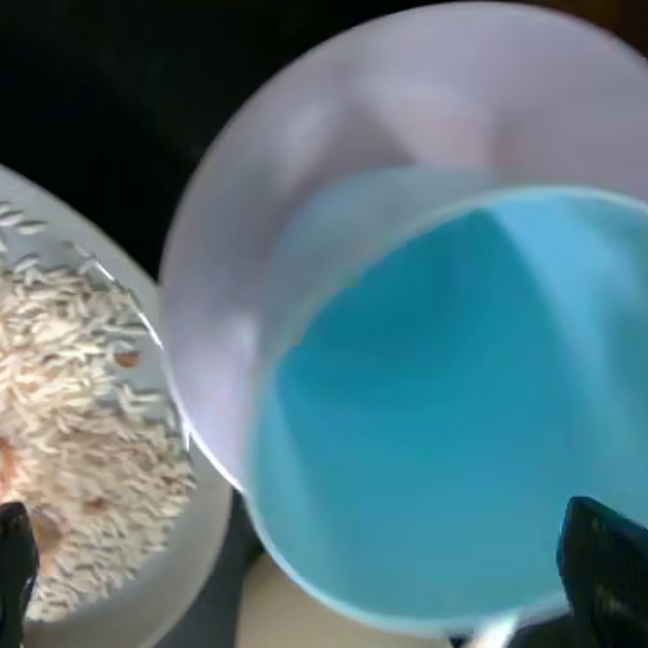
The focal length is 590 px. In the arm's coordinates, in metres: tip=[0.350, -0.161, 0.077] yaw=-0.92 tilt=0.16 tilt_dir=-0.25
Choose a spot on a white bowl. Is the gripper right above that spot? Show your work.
White bowl: pixel (445, 128)
Spot straight below the gripper: (294, 523)
Offset right in the picture: about 0.039 m
Offset up in the picture: about 0.062 m
Picture right, in the arm's axes = (cos(yaw), sin(yaw)) = (cos(-0.92), sin(-0.92)) = (0.606, -0.796)
Picture up, in the arm's axes = (-sin(yaw), cos(yaw)) = (0.796, 0.606)
Move = offset right * picture right + offset up * picture up = 0.039 * (0.606, -0.796) + 0.062 * (0.796, 0.606) = (0.073, 0.007) m
Target = tip + move = (0.350, -0.161) + (0.073, 0.007) = (0.423, -0.154) m
Distance to move = sqrt(0.073^2 + 0.007^2) = 0.073 m
Lined up (within 0.02 m)? 0.073 >= 0.02, so no
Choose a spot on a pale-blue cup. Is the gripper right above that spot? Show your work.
Pale-blue cup: pixel (499, 398)
Spot straight below the gripper: (294, 523)
Offset right in the picture: about 0.048 m
Offset up in the picture: about 0.006 m
Picture right, in the arm's axes = (cos(yaw), sin(yaw)) = (cos(-0.92), sin(-0.92)) = (0.606, -0.796)
Picture up, in the arm's axes = (-sin(yaw), cos(yaw)) = (0.796, 0.606)
Move = offset right * picture right + offset up * picture up = 0.048 * (0.606, -0.796) + 0.006 * (0.796, 0.606) = (0.034, -0.035) m
Target = tip + move = (0.350, -0.161) + (0.034, -0.035) = (0.384, -0.196) m
Distance to move = sqrt(0.034^2 + (-0.035)^2) = 0.049 m
Lined up (within 0.02 m)? 0.049 >= 0.02, so no
